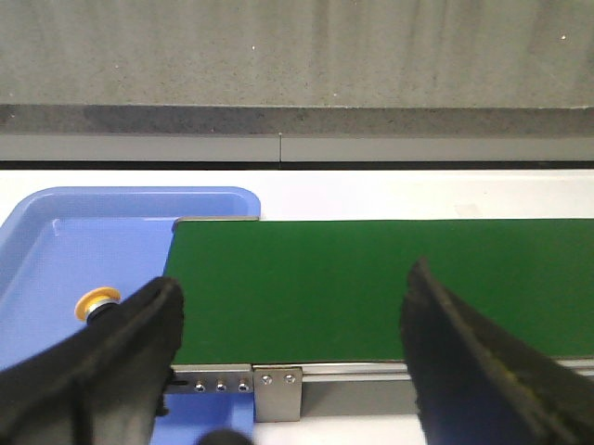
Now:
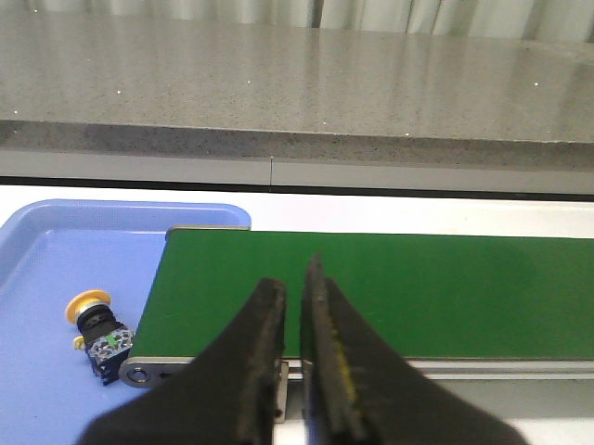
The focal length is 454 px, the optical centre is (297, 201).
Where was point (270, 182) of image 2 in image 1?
[279, 158]
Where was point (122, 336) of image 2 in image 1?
hidden
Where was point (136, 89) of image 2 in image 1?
[135, 62]
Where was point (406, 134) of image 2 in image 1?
[423, 105]
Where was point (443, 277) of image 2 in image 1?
[463, 269]
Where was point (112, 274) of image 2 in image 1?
[121, 266]
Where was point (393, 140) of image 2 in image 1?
[408, 111]
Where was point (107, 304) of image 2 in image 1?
[116, 301]
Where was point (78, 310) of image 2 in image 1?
[88, 308]
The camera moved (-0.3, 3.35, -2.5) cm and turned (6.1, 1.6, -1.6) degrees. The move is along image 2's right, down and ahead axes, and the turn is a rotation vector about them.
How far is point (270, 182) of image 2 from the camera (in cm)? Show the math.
Match in image 1: (279, 158)
Lens distortion: small
With the camera's turn undone = (279, 158) rotated by (-6.1, -1.6, 1.6) degrees = (267, 206)
Parallax in y = 206 - 182 = 24 px
Pixels from centre = 206 - 201 = 5 px
Depth = (focal length * move down - pixels from centre * move ahead) / parallax = (454 * 3.35 - 5 * (-2.5)) / 24 = (1520.9 - (-12.5)) / 24 = 1533.4 / 24 = 63.9 cm
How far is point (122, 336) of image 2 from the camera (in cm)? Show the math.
Match in image 1: hidden, so can't triangulate
Estimated depth: about 37.5 cm
